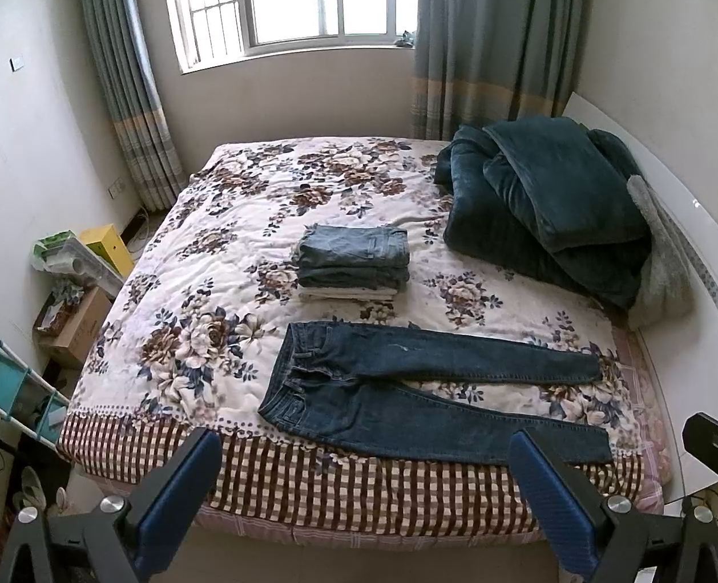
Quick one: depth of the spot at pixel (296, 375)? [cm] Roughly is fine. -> ~86 centimetres.
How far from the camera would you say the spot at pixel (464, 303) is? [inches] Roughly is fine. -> ~41 inches.
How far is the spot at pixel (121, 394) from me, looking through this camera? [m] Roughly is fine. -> ~0.82 metres.
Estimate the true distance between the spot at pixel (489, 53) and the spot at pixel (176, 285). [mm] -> ~1890 millimetres.
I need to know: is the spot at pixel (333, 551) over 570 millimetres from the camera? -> Yes.
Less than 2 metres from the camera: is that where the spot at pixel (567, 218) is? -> Yes.
